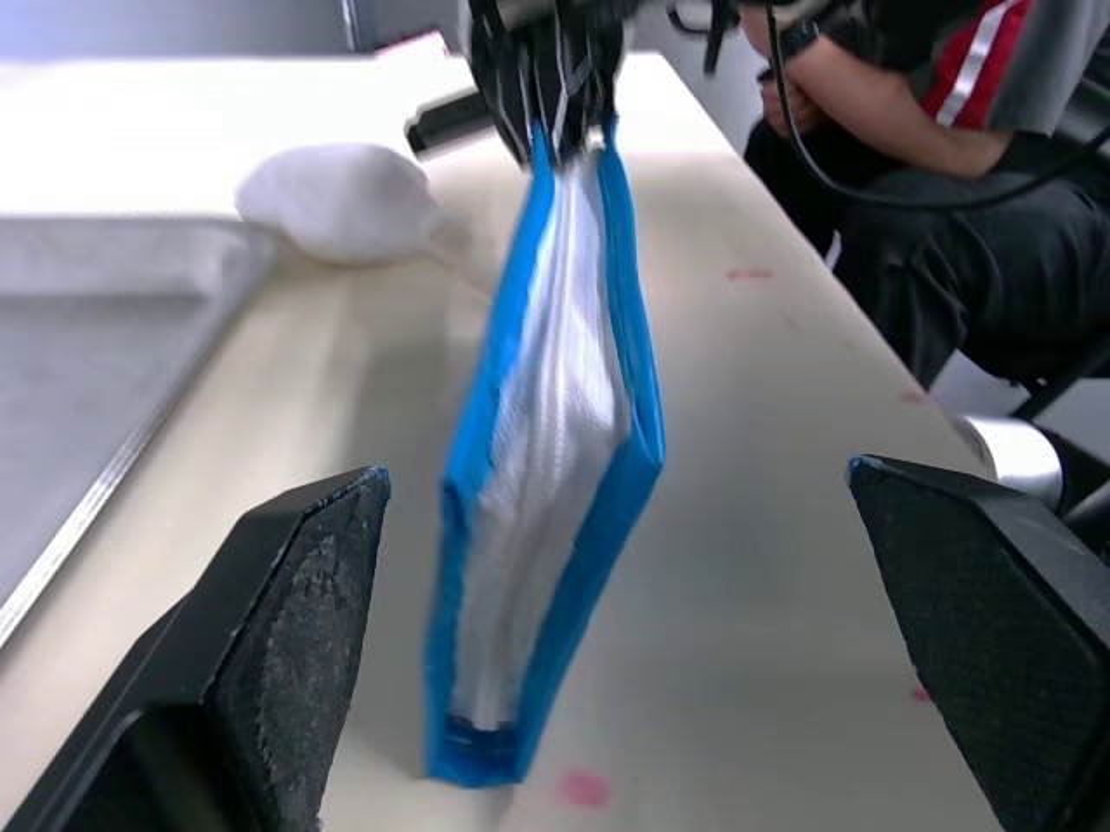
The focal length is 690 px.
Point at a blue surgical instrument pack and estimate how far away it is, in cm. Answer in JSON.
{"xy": [555, 434], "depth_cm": 11.6}
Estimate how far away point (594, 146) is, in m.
0.187
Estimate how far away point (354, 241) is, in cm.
28.8
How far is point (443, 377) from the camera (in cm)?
24.0
